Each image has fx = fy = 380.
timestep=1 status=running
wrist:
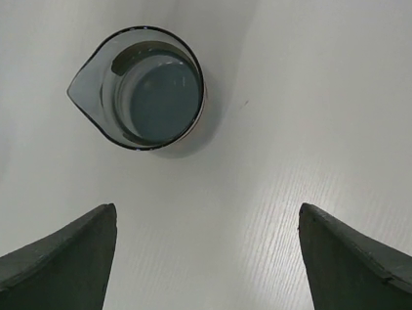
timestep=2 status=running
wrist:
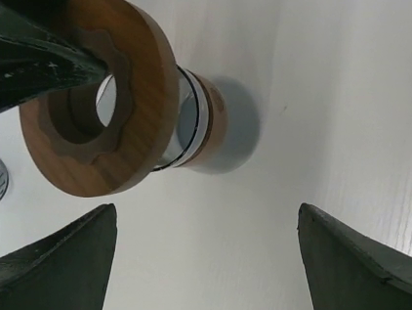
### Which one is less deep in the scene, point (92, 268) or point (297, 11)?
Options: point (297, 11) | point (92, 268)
point (92, 268)

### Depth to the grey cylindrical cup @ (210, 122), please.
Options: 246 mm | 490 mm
246 mm

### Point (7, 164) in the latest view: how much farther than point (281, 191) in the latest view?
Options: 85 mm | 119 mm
119 mm

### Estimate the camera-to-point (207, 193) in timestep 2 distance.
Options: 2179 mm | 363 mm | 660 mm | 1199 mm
363 mm

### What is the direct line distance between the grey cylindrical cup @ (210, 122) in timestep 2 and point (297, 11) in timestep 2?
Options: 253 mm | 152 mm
152 mm

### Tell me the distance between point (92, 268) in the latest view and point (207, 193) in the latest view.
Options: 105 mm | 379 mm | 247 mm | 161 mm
247 mm

